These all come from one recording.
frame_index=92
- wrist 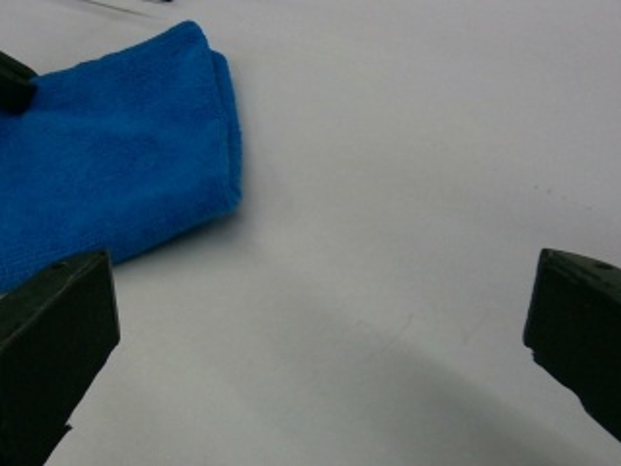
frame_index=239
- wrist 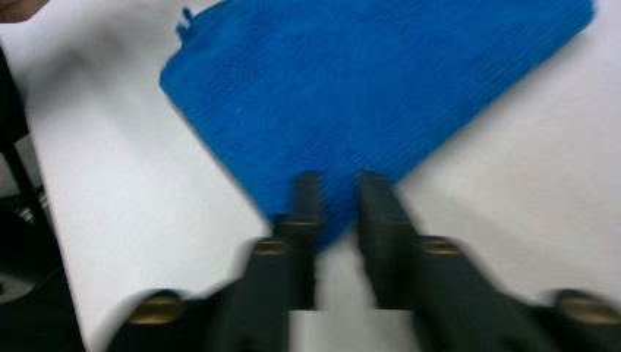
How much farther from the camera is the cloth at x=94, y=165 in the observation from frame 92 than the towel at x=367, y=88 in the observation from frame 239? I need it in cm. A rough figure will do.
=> 9
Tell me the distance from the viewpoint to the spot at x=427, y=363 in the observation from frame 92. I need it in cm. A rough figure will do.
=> 14
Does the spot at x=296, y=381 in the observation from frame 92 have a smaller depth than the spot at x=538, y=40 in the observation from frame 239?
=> No
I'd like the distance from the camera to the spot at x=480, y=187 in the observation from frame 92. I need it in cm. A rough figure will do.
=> 18
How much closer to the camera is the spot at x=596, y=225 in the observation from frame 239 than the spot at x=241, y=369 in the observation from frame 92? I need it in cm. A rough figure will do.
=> 4
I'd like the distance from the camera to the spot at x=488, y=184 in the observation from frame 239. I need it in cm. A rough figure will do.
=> 12
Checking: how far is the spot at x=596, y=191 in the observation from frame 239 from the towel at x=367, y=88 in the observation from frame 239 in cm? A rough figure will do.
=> 9
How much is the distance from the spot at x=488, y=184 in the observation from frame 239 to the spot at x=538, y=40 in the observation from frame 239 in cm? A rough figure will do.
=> 5
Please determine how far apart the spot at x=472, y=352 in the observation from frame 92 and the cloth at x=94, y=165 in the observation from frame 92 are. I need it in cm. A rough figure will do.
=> 20
